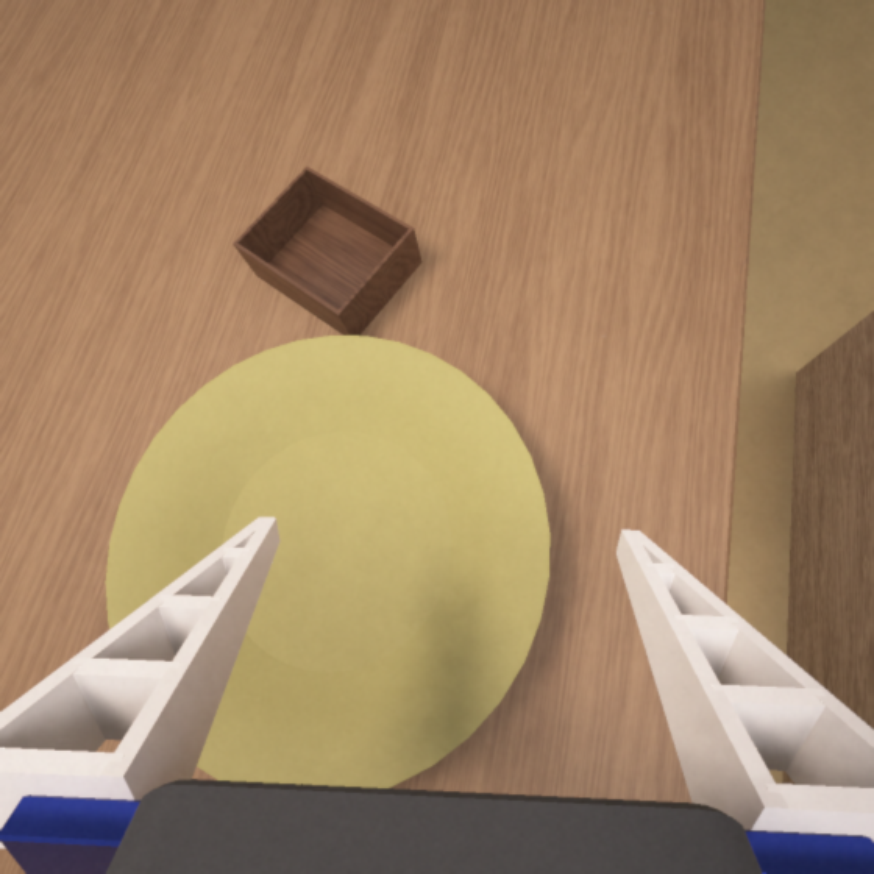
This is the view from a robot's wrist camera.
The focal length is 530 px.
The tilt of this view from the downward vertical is 19 deg.
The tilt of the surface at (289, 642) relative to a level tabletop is 0 deg.
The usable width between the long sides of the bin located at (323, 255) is 0.052 m.
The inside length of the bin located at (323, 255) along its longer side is 0.067 m.
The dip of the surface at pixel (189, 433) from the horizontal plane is 31 deg.
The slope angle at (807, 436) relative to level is 90 deg.
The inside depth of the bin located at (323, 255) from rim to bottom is 0.025 m.
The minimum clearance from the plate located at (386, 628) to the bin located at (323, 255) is 0.009 m.
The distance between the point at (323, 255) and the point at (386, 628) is 0.190 m.
